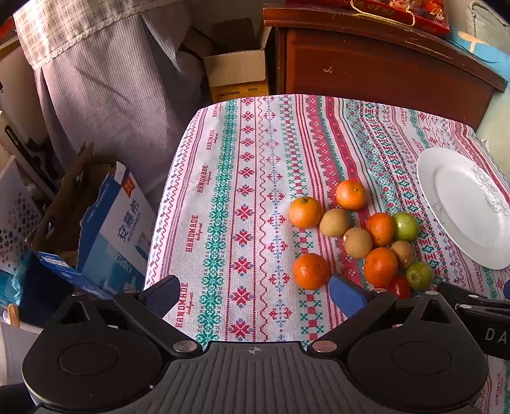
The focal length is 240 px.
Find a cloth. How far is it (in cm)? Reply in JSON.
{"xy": [248, 155], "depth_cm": 29.0}
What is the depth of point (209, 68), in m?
0.411
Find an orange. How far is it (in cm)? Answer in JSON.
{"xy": [312, 270], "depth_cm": 17.7}
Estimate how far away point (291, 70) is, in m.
0.310
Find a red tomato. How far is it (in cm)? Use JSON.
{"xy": [399, 286], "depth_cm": 17.3}
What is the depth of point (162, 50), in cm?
32.3
